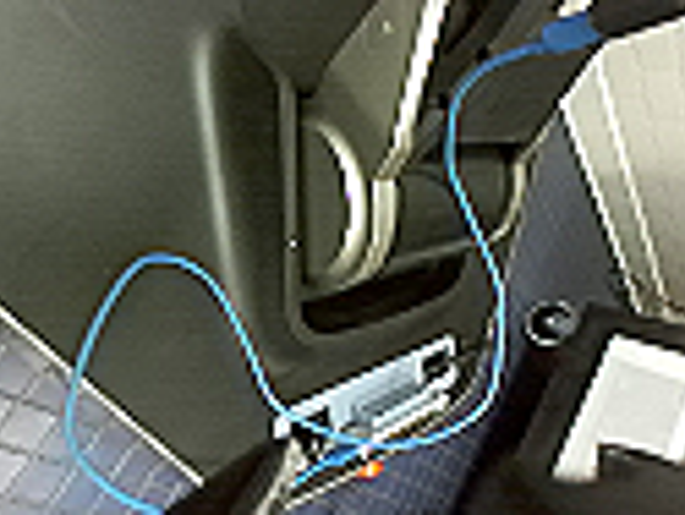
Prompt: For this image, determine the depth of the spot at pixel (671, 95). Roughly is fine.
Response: About 44 inches.

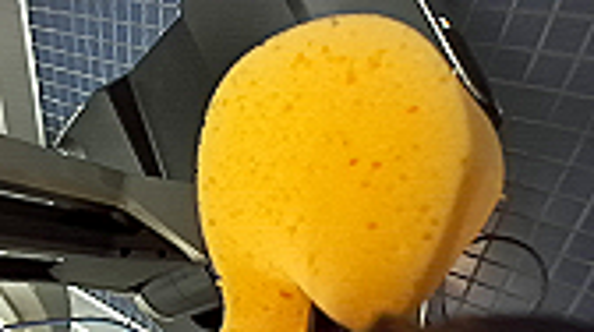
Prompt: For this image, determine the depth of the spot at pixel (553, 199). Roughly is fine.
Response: About 20 inches.

